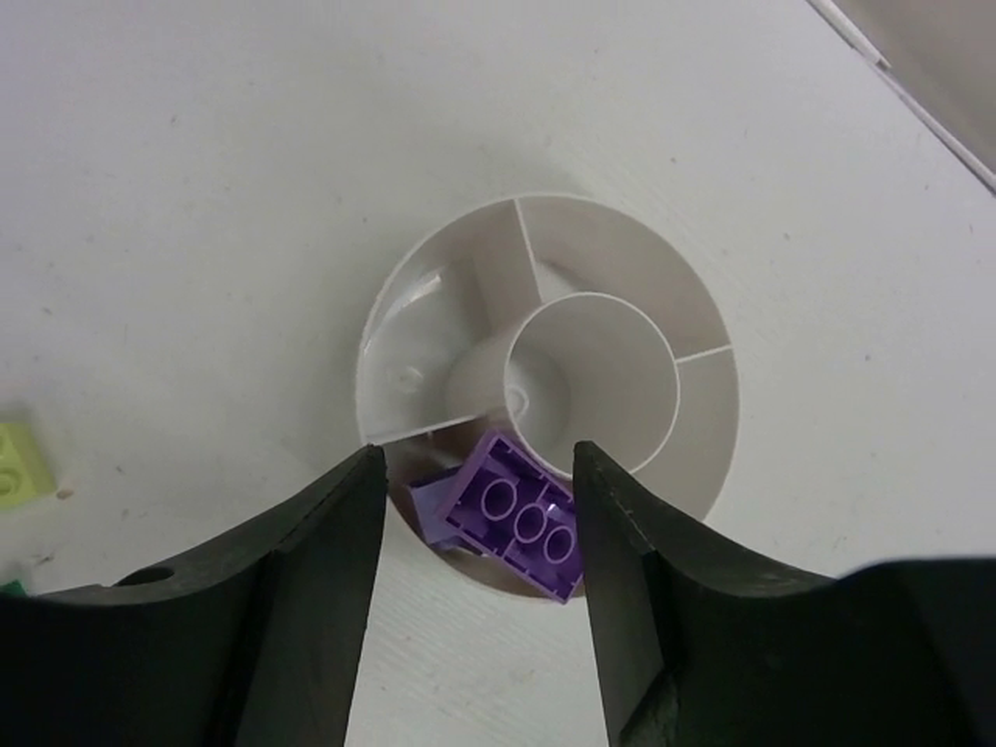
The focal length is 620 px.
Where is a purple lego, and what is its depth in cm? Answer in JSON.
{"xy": [506, 506], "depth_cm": 21.1}
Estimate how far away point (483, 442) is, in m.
0.213
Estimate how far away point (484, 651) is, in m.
0.298
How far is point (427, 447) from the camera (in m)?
0.296
